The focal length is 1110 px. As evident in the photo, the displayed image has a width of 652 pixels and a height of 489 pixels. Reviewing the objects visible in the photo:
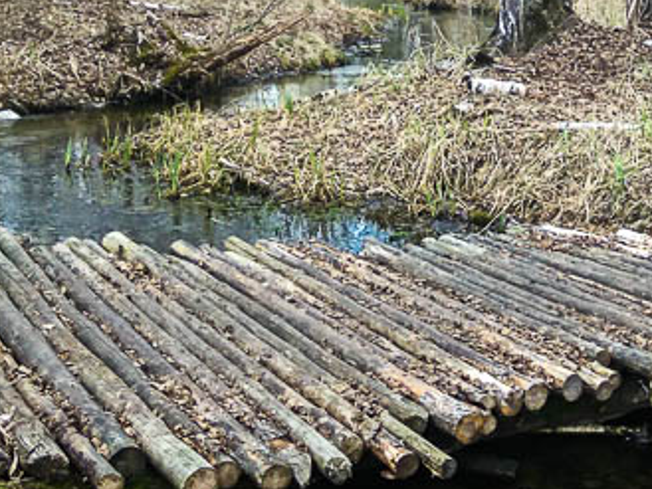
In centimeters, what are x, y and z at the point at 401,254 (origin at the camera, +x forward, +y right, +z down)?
(697, 48, 6)

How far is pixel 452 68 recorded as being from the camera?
10.8 m

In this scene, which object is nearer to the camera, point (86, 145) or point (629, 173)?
point (629, 173)

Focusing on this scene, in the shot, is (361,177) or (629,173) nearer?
(629,173)

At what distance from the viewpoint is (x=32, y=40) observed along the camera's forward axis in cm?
1419

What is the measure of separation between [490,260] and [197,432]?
283 cm

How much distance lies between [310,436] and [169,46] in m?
10.3

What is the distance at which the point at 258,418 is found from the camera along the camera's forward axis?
187 inches

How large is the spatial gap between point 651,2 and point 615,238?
16.7 feet

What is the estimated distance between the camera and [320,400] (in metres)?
4.93

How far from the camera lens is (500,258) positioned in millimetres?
6905

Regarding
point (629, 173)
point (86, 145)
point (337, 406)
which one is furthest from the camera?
point (86, 145)

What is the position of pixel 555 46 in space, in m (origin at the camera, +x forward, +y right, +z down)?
(10.58, 2.25, -1.94)

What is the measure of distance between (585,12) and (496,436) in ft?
34.3

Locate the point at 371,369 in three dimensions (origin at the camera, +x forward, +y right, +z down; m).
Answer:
(5.25, 0.22, 0.59)

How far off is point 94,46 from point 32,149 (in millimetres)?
3295

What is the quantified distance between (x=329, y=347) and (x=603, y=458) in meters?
1.48

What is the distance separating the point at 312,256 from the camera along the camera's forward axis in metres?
7.00

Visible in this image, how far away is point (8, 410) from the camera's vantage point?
4.73m

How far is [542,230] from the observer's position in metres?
7.57

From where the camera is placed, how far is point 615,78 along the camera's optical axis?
32.8 feet

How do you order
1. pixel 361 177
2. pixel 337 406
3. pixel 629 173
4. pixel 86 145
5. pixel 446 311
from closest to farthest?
pixel 337 406 < pixel 446 311 < pixel 629 173 < pixel 361 177 < pixel 86 145
